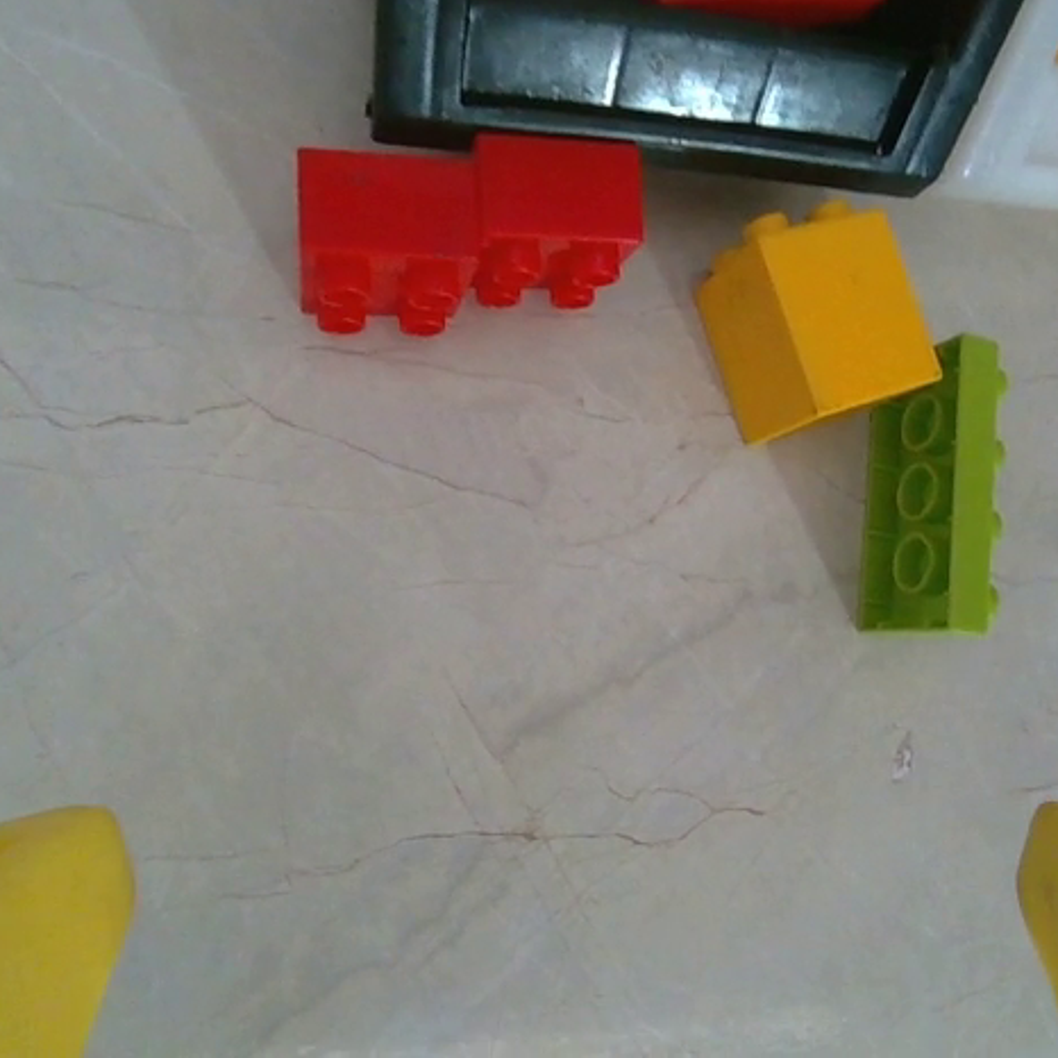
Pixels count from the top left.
Does hugging the right side of the frame give more or less clearance from the loose green lego at (934, 486) than hugging the left side? -> less
To set a cup down right next to the loose yellow-orange lego at (820, 323), which side of the image should it go on, left or right? -> right
